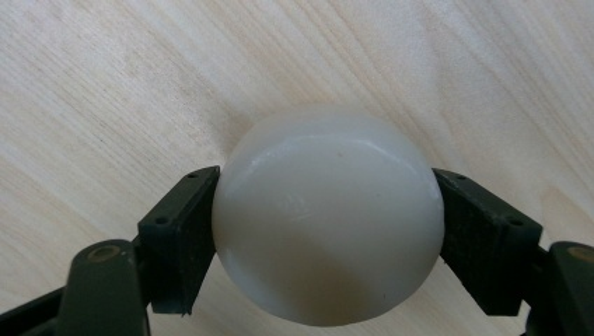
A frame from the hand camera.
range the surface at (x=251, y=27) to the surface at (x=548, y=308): 11.0 centimeters
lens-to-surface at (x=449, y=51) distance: 10.5 centimeters
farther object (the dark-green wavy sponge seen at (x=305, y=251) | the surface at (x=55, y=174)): not in view
